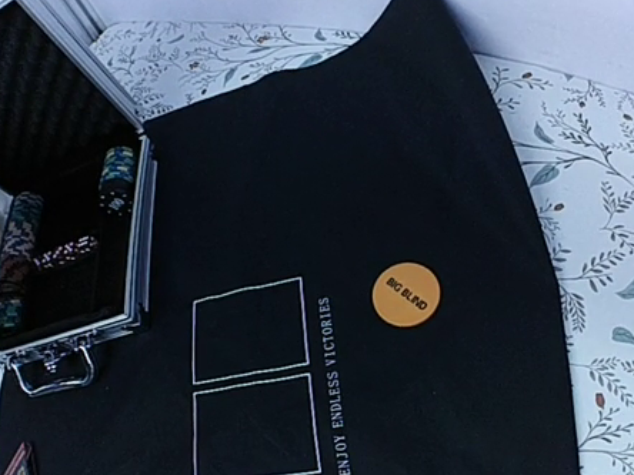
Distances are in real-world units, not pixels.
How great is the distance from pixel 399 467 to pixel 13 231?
1.478 feet

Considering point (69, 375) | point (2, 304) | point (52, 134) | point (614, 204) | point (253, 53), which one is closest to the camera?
point (614, 204)

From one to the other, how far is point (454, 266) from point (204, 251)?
8.28 inches

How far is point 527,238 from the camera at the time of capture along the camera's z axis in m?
0.322

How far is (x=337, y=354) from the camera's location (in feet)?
1.089

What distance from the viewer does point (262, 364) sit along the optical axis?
0.346m

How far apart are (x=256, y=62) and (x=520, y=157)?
1.057 ft

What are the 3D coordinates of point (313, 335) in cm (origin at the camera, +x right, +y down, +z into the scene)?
(-0.3, 7.0, 34.5)

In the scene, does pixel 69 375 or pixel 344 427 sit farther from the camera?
pixel 69 375

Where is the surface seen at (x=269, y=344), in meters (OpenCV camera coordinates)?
(-0.036, 0.078, 0.353)

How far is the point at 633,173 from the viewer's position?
33.2 cm

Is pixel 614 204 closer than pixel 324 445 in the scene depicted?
No

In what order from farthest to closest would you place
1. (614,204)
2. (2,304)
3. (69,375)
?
(2,304), (69,375), (614,204)

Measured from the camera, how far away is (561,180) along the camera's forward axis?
0.349 m

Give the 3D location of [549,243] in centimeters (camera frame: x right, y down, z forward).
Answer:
(16.8, 0.3, 32.7)

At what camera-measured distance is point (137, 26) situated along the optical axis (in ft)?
2.309

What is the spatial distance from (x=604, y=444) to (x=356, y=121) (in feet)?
1.089

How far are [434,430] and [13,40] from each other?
0.451 metres

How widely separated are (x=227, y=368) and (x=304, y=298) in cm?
7.9

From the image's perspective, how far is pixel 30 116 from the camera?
0.435 metres

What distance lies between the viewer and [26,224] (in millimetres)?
474

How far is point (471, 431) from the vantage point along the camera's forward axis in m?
0.277

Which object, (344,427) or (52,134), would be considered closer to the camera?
(344,427)
